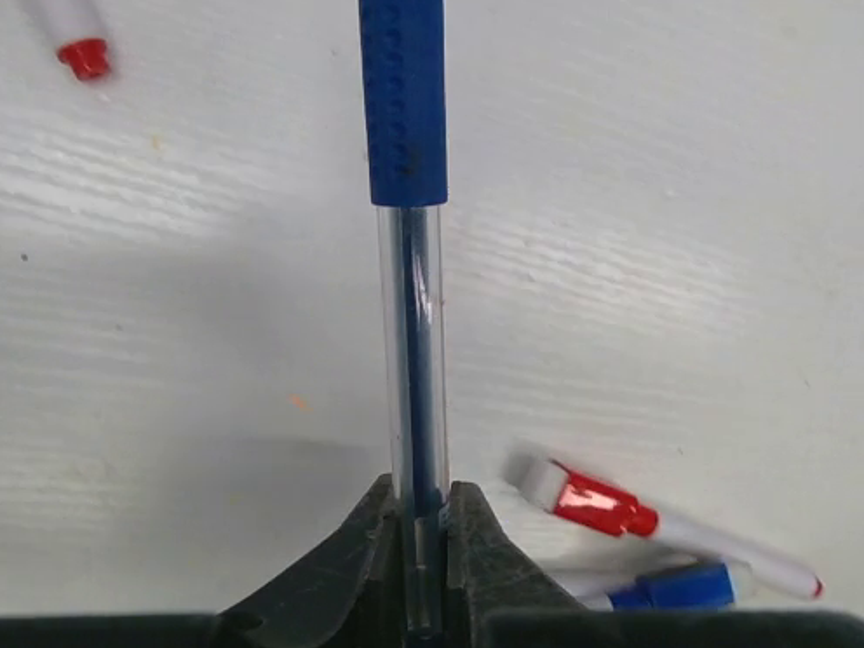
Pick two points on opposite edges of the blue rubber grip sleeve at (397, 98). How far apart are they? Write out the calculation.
True size ≈ 1.0 cm
Opposite edges: (365, 99), (443, 97)
Apparent size = √((443 − 365)² + (99 − 97)²) = 78 px
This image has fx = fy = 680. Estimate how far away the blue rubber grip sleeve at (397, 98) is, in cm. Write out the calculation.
Distance = focal length × true size / apparent size = 680 × 1.0 / 78 = 8.7 cm
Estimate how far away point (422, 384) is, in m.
0.117
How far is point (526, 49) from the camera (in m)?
0.162
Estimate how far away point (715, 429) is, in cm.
19.9
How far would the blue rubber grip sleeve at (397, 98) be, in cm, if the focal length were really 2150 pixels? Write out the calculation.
Distance = focal length × true size / apparent size = 2150 × 1.0 / 78 = 27.6 cm
